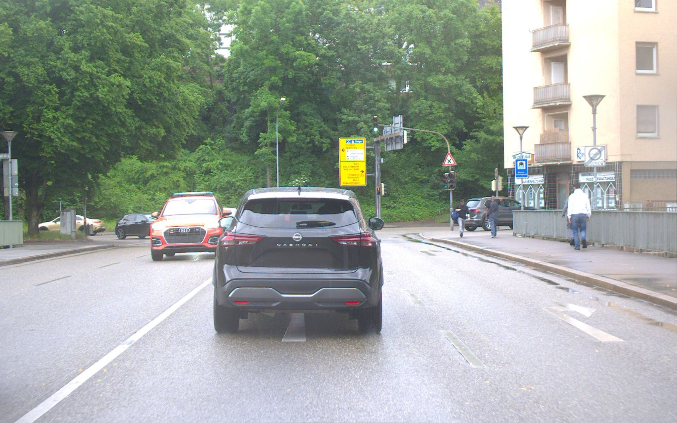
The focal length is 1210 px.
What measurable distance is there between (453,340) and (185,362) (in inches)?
119

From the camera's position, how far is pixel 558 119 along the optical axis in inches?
2403

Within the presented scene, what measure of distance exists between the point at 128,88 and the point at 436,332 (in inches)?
1648

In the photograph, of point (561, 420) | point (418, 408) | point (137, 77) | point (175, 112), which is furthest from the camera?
point (175, 112)

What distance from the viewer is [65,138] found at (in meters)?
52.3

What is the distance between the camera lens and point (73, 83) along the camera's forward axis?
53428mm

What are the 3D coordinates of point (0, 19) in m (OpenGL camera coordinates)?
(-15.36, 8.52, -55.23)

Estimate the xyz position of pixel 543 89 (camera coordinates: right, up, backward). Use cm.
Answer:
(1066, 604, -6220)

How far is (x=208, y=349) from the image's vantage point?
1178cm

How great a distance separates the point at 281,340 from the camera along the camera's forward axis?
491 inches

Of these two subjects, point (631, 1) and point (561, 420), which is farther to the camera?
point (631, 1)

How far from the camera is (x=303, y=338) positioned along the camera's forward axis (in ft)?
41.0

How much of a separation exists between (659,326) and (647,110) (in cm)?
4286

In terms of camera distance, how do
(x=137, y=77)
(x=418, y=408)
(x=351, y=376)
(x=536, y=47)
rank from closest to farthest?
1. (x=418, y=408)
2. (x=351, y=376)
3. (x=137, y=77)
4. (x=536, y=47)

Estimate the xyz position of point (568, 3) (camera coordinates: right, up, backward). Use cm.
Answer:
(1178, 1025, -6126)

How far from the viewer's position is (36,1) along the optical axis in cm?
5654

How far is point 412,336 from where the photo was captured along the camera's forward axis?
506 inches

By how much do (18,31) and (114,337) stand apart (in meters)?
41.0

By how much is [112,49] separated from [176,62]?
299cm

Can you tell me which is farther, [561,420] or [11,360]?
[11,360]

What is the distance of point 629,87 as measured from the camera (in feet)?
180

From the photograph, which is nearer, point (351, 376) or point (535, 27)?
point (351, 376)

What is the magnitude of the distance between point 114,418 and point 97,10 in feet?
154
